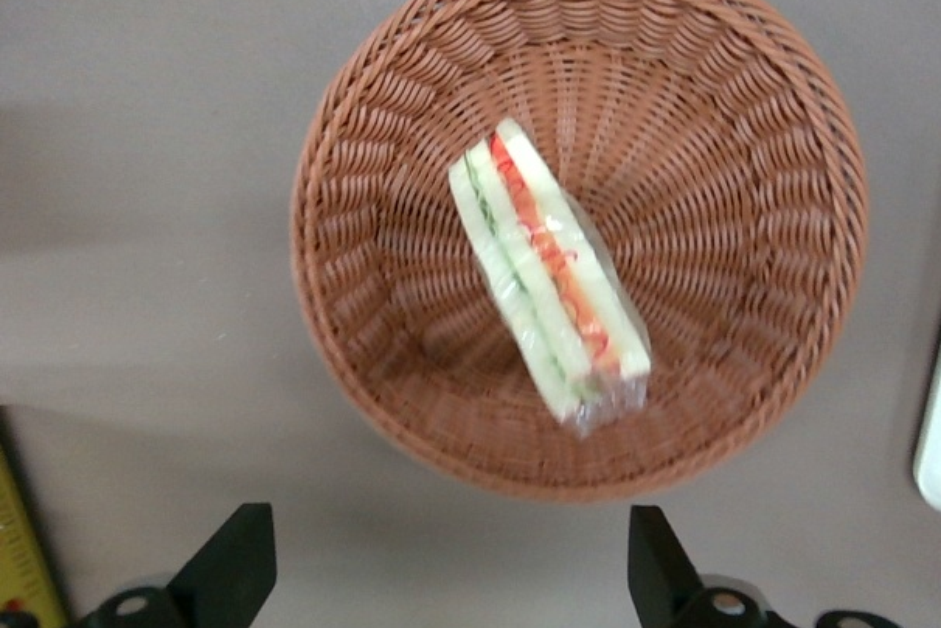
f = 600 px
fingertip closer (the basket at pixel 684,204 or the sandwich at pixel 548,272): The sandwich.
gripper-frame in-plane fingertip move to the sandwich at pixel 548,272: Right by 3.4 cm, then up by 5.5 cm.
